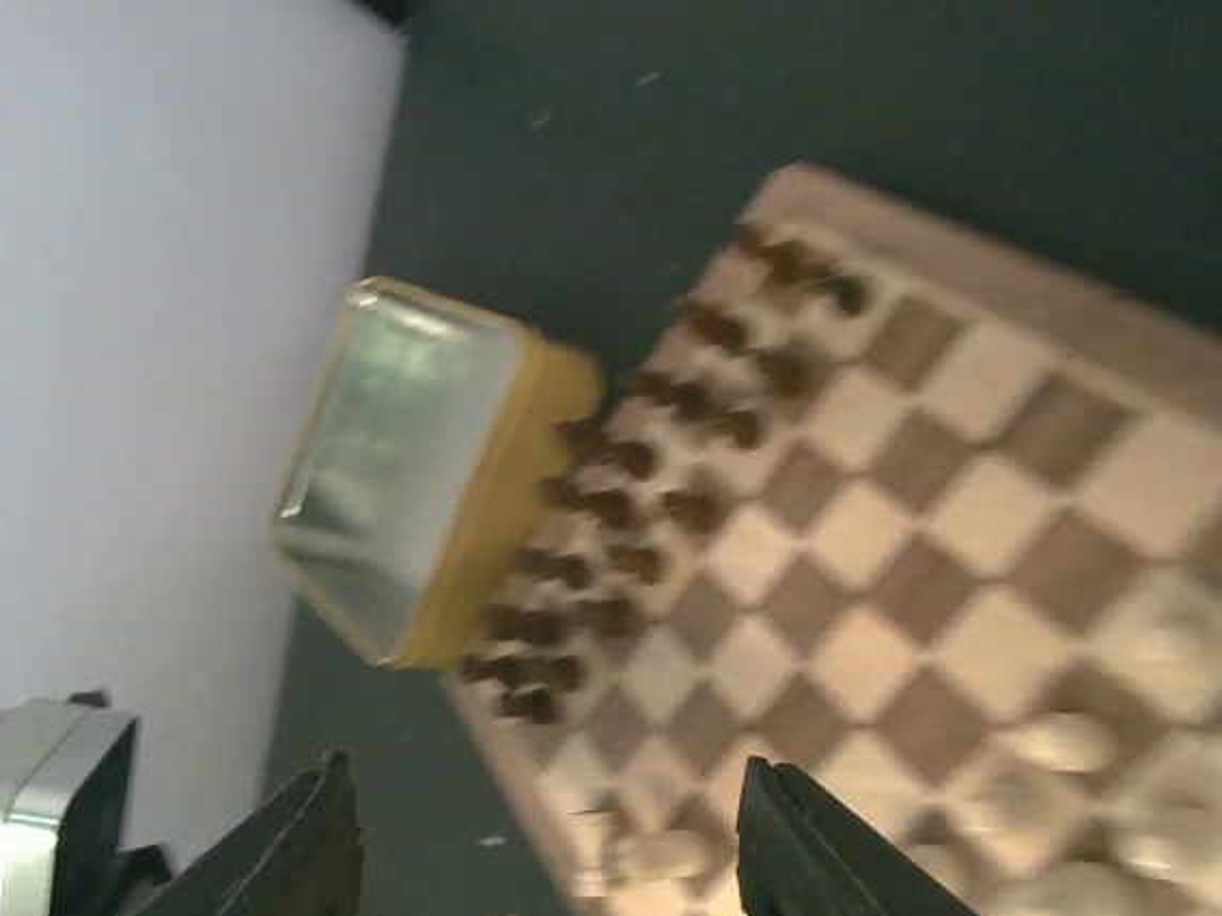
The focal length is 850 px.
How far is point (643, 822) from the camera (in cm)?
32.7
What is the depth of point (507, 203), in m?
0.52
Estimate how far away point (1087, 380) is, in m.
0.24
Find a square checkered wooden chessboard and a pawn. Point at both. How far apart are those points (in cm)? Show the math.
Square checkered wooden chessboard: pixel (955, 539), depth ≈ 26.2 cm
Pawn: pixel (641, 561), depth ≈ 33.5 cm
Gap across the image ≈ 8.9 cm
Depth gap = 33.5 - 26.2 = 7.3 cm
Straight-line distance = √(gap across the image² + depth gap²) = √(8.9² + 7.3²) = 11.5 cm
